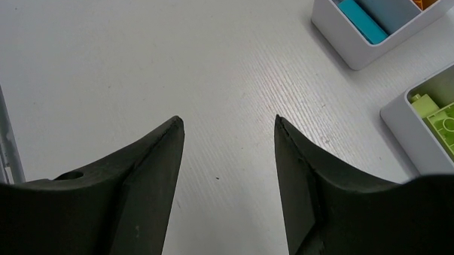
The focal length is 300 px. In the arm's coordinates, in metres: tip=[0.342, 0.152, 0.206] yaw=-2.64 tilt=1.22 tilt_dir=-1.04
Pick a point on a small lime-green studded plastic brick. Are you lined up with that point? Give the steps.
Small lime-green studded plastic brick: at (449, 123)
Going straight down, the gripper lands at: (249, 161)
Gap right in the image ≈ 0.188 m
Gap up in the image ≈ 0.027 m
Image right, in the arm's axes = (cos(yaw), sin(yaw)) = (cos(-2.64), sin(-2.64)) = (-0.877, -0.481)
Image up, in the arm's axes = (-sin(yaw), cos(yaw)) = (0.481, -0.877)
Move = gap right × image right + gap up × image up = 0.188 × (-0.877, -0.481) + 0.027 × (0.481, -0.877) = (-0.152, -0.114) m
Goal = tip + move = (0.342, 0.152) + (-0.152, -0.114) = (0.190, 0.038) m
Length of the move = √((-0.152)² + (-0.114)²) = 0.190 m
Lined up (within 0.02 m)? 0.190 ≥ 0.02, so no
